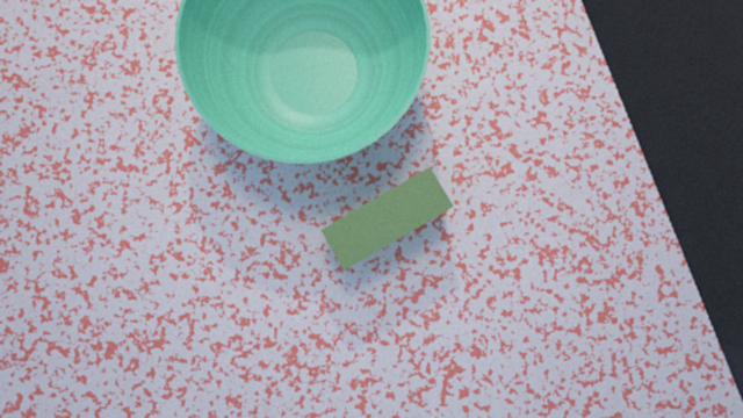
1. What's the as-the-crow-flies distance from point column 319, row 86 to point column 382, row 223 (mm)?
146
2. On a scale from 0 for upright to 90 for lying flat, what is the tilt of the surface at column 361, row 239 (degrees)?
90
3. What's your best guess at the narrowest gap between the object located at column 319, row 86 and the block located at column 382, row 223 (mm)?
38
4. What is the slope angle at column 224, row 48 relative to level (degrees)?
49
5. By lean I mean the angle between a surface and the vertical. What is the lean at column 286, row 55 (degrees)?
90
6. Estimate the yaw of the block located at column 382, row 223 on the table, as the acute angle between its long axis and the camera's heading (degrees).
59
